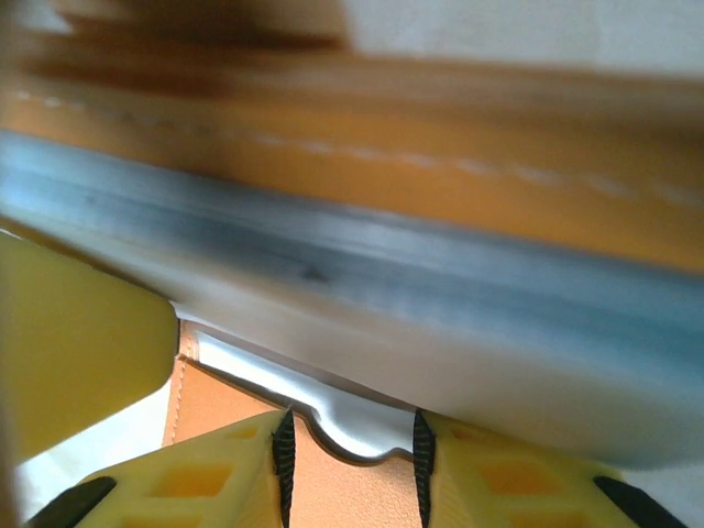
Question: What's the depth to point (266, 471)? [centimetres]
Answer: about 7.5 centimetres

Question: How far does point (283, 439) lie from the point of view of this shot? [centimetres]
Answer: about 8.8 centimetres

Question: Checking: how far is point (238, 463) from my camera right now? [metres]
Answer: about 0.068 metres

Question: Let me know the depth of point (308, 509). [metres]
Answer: about 0.113 metres

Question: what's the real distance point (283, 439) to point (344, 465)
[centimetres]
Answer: about 2.6 centimetres

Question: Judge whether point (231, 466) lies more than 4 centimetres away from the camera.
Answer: yes

